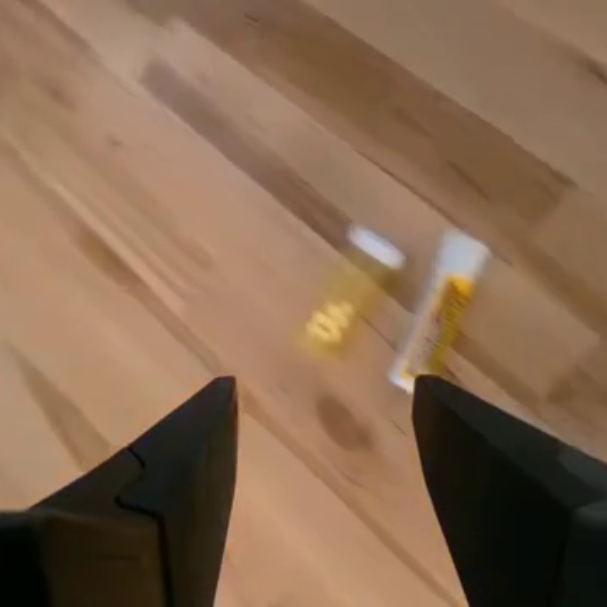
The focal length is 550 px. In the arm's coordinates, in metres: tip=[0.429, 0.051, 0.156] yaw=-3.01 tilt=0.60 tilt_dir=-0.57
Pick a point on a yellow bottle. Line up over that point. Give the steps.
Yellow bottle: at (333, 316)
Going straight down, the gripper lands at: (465, 348)
Offset right in the picture: about -0.063 m
Offset up in the picture: about 0.014 m
Picture right, in the arm's axes = (cos(yaw), sin(yaw)) = (cos(-3.01), sin(-3.01)) = (-0.991, -0.131)
Picture up, in the arm's axes = (-sin(yaw), cos(yaw)) = (0.131, -0.991)
Move = offset right * picture right + offset up * picture up = -0.063 * (-0.991, -0.131) + 0.014 * (0.131, -0.991) = (0.064, -0.006) m
New position = tip + move = (0.429, 0.051) + (0.064, -0.006) = (0.493, 0.045) m
Distance to move = sqrt(0.064^2 + (-0.006)^2) = 0.064 m
Already lined up (within 0.02 m)? 0.064 >= 0.02, so no
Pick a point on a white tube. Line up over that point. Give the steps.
White tube: at (440, 311)
Going straight down, the gripper lands at: (465, 348)
Offset right in the picture: about -0.009 m
Offset up in the picture: about 0.017 m
Picture right, in the arm's axes = (cos(yaw), sin(yaw)) = (cos(-3.01), sin(-3.01)) = (-0.991, -0.131)
Picture up, in the arm's axes = (-sin(yaw), cos(yaw)) = (0.131, -0.991)
Move = offset right * picture right + offset up * picture up = -0.009 * (-0.991, -0.131) + 0.017 * (0.131, -0.991) = (0.011, -0.016) m
New position = tip + move = (0.429, 0.051) + (0.011, -0.016) = (0.440, 0.035) m
Distance to move = sqrt(0.011^2 + (-0.016)^2) = 0.019 m
Already lined up (within 0.02 m)? 0.019 < 0.02, so yes
